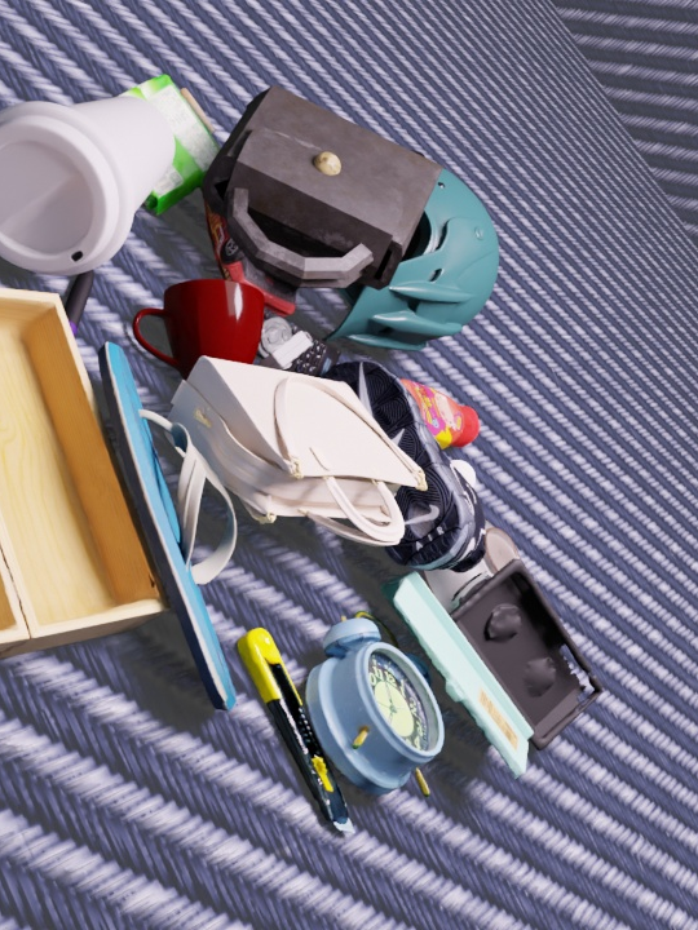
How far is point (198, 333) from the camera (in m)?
0.97
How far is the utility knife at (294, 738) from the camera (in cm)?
90.6
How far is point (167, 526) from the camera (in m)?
0.83
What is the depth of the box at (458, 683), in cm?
104.6
